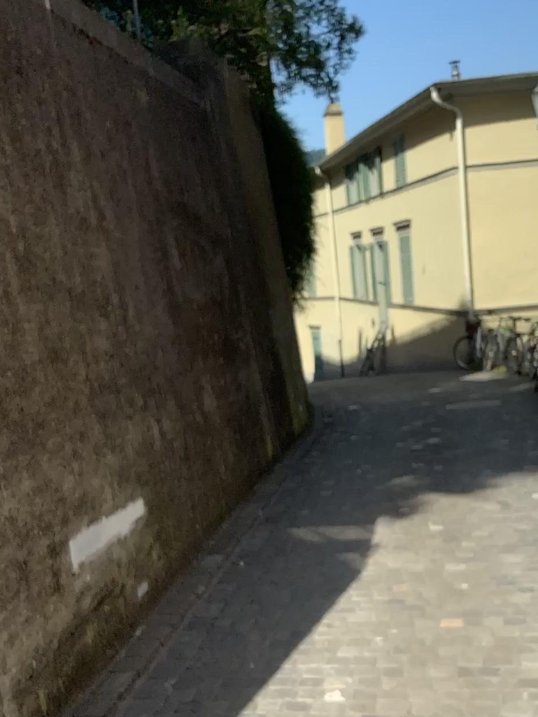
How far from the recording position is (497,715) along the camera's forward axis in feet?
9.61

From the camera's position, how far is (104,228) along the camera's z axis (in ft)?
15.3

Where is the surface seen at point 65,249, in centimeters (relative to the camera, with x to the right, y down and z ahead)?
(-86, -46, 404)

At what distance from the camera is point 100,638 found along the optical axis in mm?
3648

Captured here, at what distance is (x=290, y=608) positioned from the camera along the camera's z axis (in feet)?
13.8

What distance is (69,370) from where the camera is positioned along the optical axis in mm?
3845

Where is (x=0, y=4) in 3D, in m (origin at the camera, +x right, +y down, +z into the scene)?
(-1.07, -1.42, 3.89)

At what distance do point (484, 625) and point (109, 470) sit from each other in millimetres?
1744

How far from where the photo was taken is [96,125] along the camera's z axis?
16.1ft

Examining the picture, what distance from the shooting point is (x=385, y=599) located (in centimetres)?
418

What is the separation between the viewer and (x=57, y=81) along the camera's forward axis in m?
4.41

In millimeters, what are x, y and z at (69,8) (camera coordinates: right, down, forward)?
(-997, -1760, 4851)

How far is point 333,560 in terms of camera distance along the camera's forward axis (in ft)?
16.0
